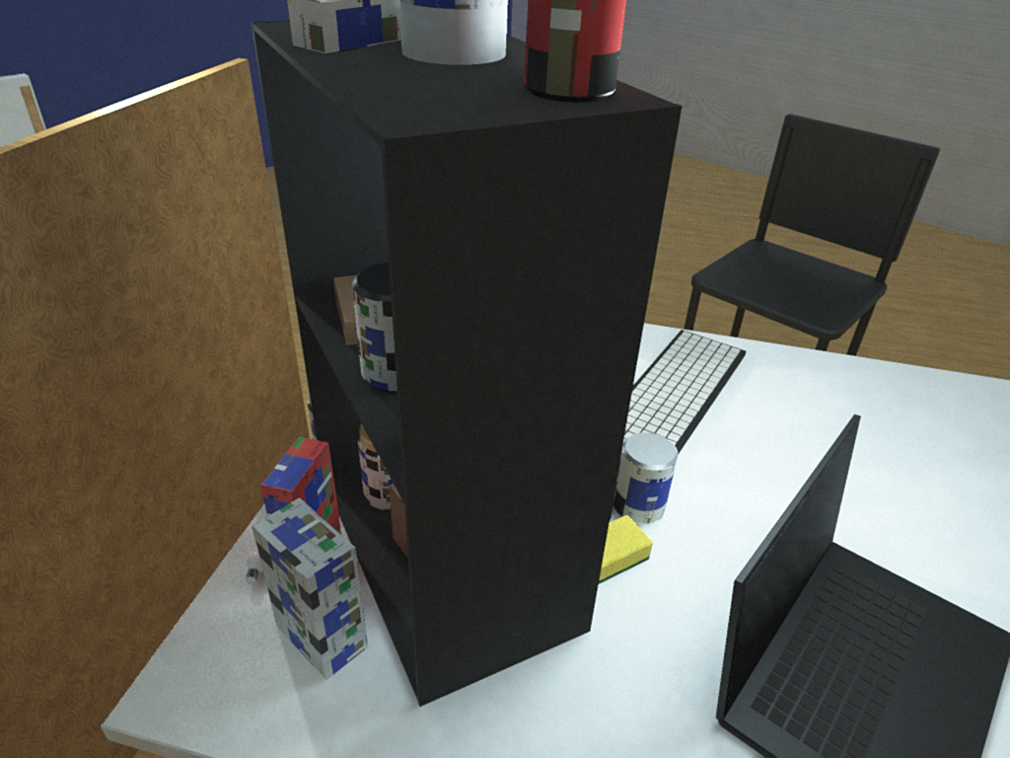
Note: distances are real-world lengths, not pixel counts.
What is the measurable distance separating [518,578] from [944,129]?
12.167 ft

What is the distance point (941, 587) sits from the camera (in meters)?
0.915

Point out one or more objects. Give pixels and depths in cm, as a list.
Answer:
- can [645,477]: 93.0 cm
- bulb [252,567]: 87.6 cm

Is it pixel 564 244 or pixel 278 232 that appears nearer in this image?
pixel 564 244

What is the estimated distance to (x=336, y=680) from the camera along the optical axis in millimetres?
782

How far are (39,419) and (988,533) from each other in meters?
1.344

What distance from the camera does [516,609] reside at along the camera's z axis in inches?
29.26

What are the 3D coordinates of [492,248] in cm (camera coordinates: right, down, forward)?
(-0.8, -8.9, 48.4)

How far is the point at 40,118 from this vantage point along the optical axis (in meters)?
2.202

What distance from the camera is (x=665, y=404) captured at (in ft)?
3.881

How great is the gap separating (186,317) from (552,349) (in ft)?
3.130

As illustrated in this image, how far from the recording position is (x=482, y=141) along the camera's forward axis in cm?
43.8

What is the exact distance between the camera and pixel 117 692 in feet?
4.196

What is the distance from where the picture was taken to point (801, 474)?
1.080m

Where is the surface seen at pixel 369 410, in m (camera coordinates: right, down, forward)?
(-0.130, 0.030, 0.683)

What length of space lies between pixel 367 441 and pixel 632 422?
0.443 meters

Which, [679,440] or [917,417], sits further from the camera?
[917,417]

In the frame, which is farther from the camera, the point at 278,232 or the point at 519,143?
the point at 278,232
